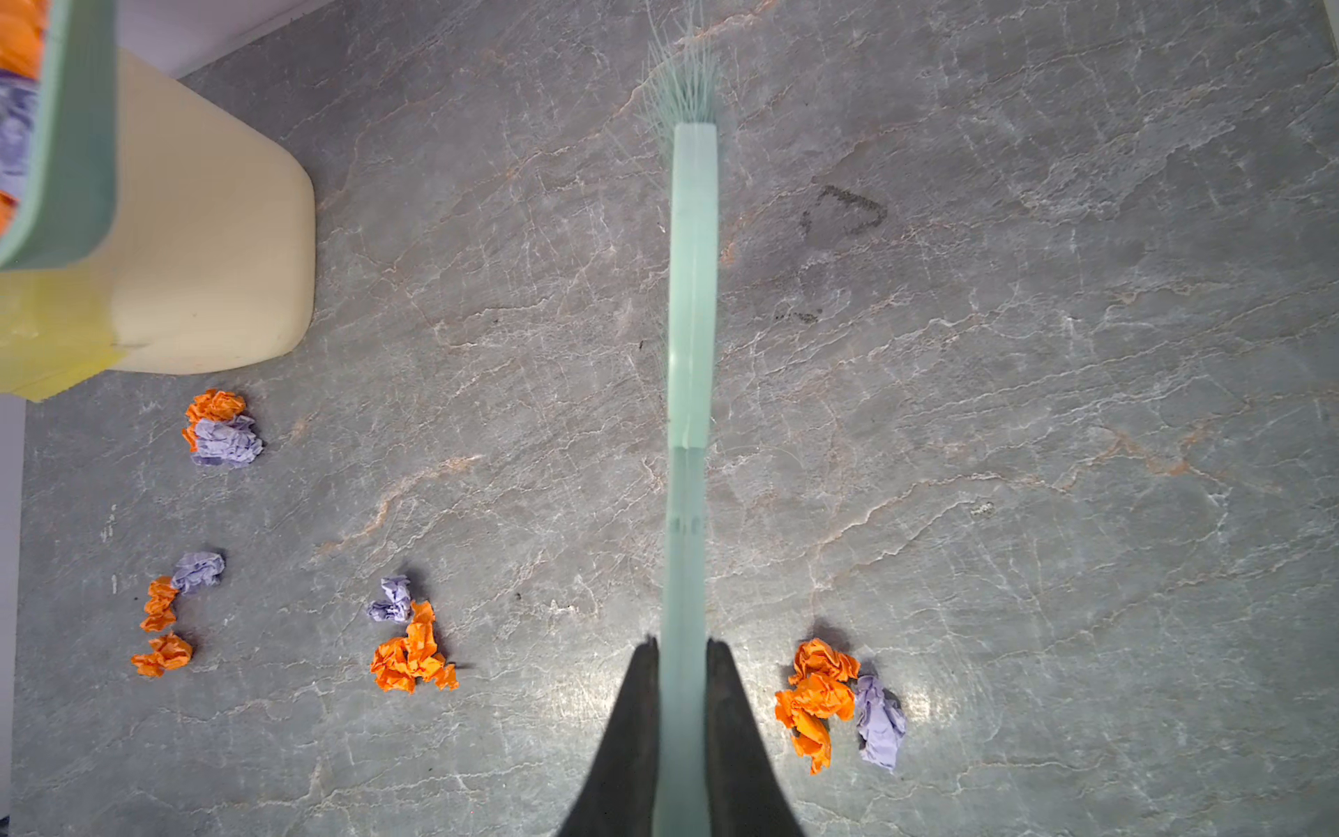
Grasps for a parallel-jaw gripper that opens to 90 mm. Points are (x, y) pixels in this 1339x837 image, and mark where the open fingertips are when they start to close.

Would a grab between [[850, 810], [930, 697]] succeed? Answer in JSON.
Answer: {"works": false, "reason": "slips"}

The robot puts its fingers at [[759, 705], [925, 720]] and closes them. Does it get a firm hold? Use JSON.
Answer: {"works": true}

